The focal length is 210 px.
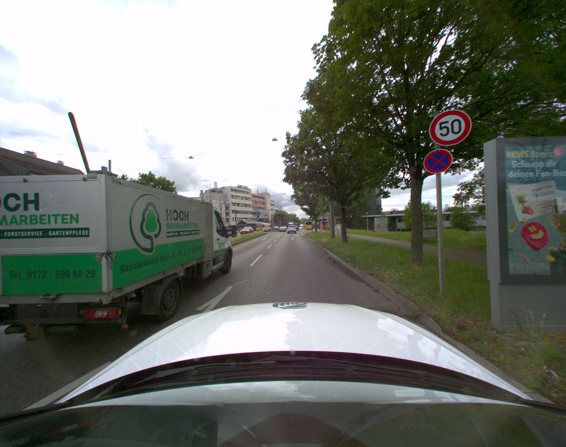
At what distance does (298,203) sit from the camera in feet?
97.2

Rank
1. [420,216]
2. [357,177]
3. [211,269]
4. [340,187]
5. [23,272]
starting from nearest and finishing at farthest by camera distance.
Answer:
[23,272] < [211,269] < [420,216] < [357,177] < [340,187]

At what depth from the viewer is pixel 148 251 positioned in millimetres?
2805

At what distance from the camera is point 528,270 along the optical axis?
289 cm

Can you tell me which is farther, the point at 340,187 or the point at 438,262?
the point at 340,187

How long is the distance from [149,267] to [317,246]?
1211 cm

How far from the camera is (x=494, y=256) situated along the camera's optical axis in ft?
9.50

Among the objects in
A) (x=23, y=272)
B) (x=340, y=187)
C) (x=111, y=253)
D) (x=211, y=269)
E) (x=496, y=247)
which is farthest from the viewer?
(x=340, y=187)

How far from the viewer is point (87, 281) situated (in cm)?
198

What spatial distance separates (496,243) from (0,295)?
5067mm

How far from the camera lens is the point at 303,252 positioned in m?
11.8

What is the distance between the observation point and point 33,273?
60.8 inches

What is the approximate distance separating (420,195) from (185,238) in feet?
20.9

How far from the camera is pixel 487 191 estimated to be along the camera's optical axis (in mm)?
2981

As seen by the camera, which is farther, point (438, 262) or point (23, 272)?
point (438, 262)

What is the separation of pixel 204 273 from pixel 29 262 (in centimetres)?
365

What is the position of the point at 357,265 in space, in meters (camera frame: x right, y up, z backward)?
(2.28, -1.38, -6.84)

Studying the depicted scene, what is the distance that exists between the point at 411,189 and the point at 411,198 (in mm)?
258

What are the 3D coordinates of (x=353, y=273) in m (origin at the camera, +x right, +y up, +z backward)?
(2.04, -1.55, -6.53)

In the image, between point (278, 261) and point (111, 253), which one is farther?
point (278, 261)

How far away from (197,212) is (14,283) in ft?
10.5

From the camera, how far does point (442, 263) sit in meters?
6.16

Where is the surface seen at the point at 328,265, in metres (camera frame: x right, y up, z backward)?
(1.50, -1.57, -7.73)
